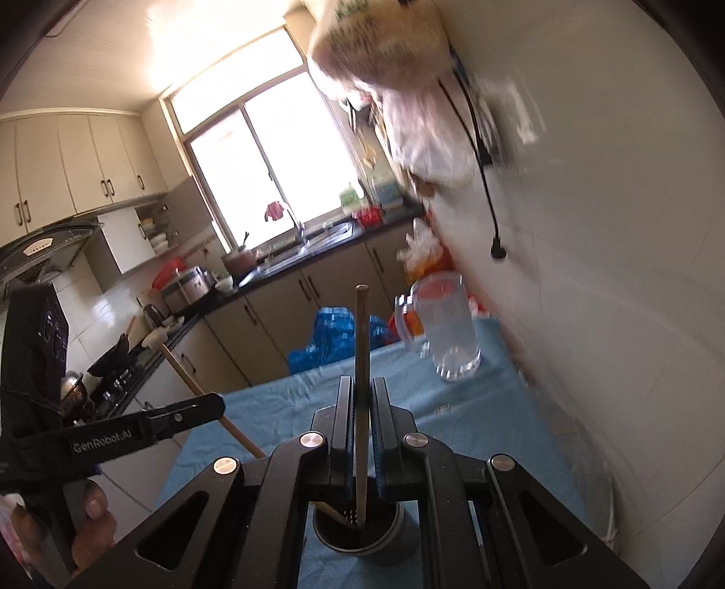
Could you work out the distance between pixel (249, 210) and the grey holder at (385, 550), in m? ~2.09m
